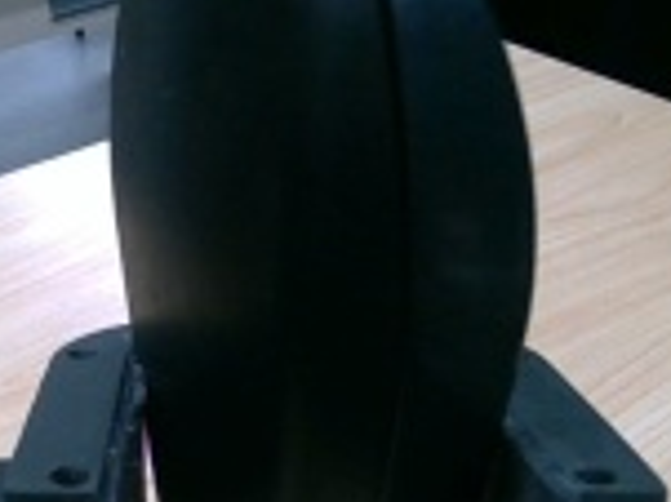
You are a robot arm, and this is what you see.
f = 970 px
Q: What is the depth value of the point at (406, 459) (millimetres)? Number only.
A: 77
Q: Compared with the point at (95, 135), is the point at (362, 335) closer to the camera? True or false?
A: True
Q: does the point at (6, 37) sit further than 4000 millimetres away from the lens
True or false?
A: False
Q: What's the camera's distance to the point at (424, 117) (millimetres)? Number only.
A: 72
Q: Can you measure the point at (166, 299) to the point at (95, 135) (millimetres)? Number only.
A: 1963
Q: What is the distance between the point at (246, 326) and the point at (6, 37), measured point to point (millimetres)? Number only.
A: 1638
